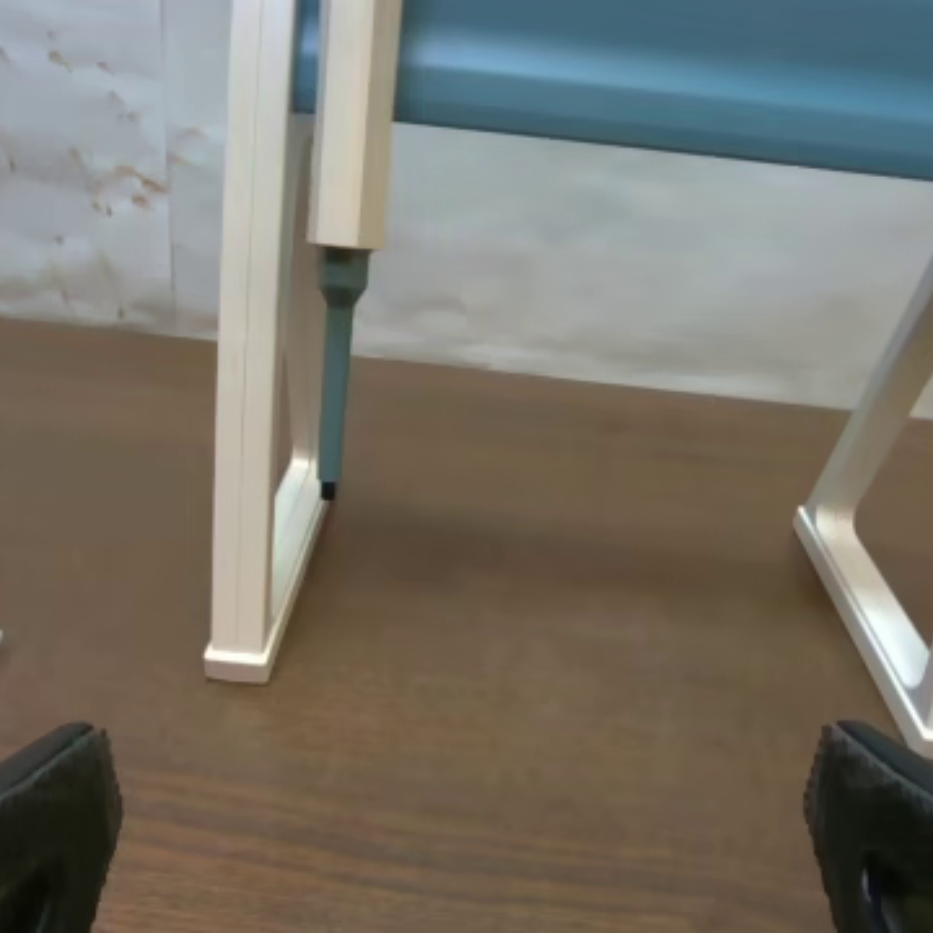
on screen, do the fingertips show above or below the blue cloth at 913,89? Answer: Below.
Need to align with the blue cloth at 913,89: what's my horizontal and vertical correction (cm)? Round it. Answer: Right: 14 centimetres, up: 5 centimetres.
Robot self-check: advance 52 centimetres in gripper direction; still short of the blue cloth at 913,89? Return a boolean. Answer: False
